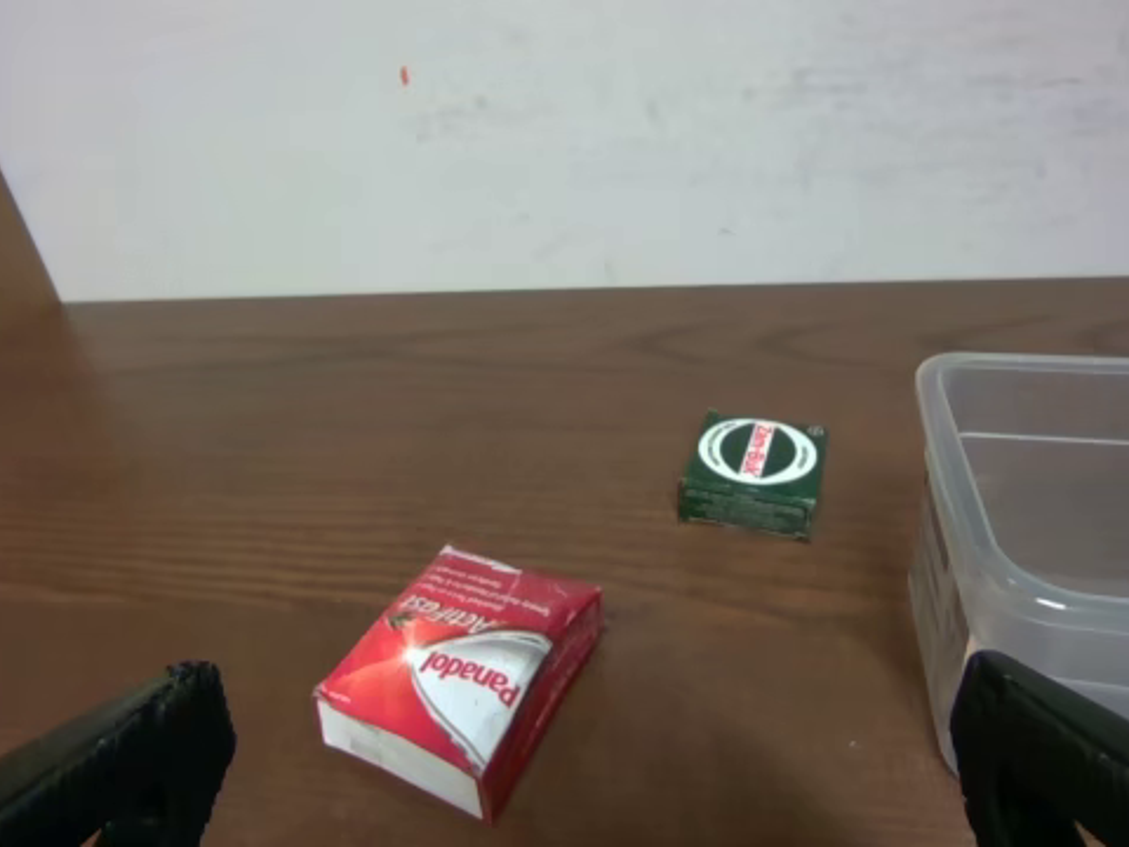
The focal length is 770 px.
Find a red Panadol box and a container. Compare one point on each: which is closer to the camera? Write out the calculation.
Red Panadol box: pixel (438, 697), depth ≈ 25.2 cm
Container: pixel (1118, 462), depth ≈ 30.3 cm
Comparison: 25.2 < 30.3
Answer: red Panadol box
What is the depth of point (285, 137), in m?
0.585
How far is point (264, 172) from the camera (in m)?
0.602
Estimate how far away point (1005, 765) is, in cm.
8.4
